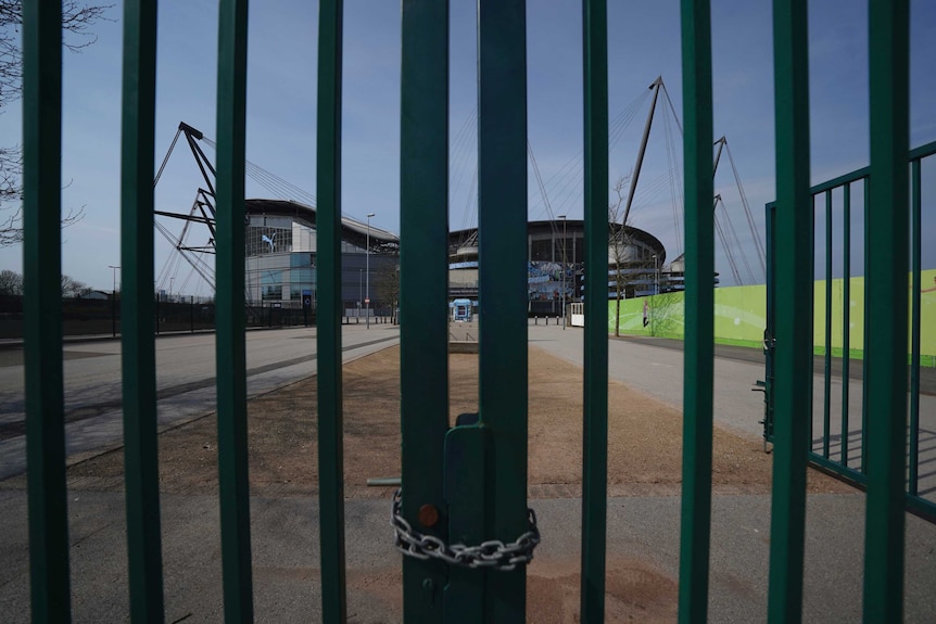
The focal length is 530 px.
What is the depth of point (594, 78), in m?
1.55
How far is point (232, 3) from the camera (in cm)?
156.7
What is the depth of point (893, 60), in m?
1.45
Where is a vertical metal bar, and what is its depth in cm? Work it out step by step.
Location: (914, 325)
Edges: (914, 494), (918, 158)
Size in pixels = √((918 − 914)² + (494 − 158)²) = 336 px
Real size ≈ 204.7 cm
Depth = focal length × real size ÷ size in pixels = 530 × 204.7 ÷ 336 = 322.9 cm
